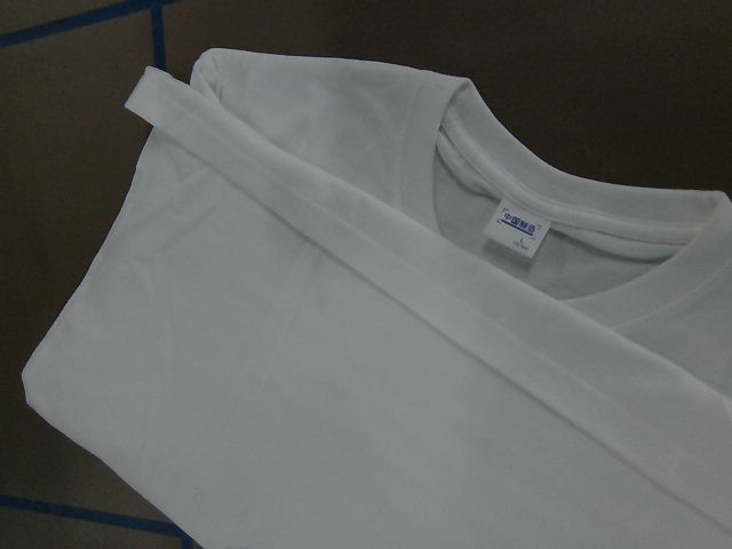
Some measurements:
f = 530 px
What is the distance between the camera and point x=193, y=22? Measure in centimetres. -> 37.3 cm
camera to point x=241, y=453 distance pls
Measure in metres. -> 0.369 m
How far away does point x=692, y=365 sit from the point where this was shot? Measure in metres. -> 0.281 m
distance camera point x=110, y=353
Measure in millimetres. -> 403 mm
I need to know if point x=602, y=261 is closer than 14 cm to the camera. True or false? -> False
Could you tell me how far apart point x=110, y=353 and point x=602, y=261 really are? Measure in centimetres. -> 35.1 cm
